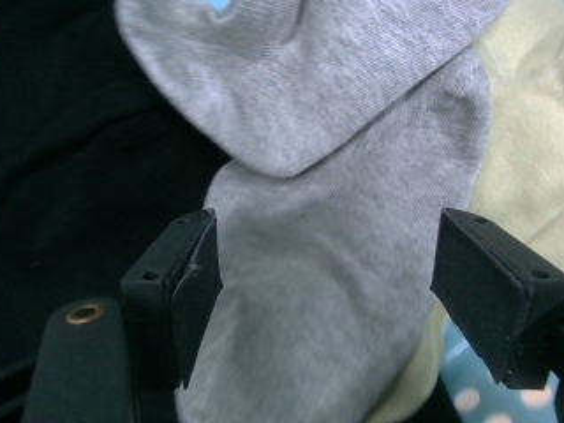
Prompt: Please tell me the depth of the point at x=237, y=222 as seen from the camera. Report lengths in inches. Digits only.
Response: 4.8

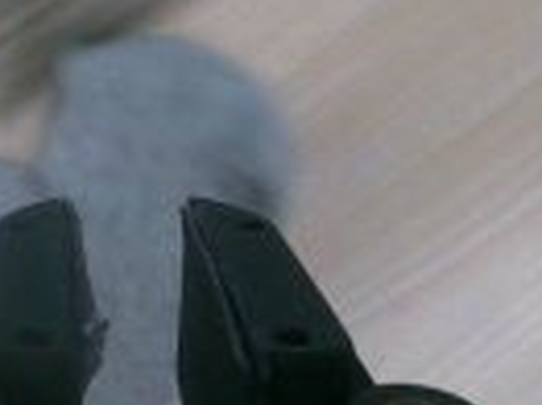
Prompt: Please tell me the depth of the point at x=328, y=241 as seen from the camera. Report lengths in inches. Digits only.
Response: 9.3

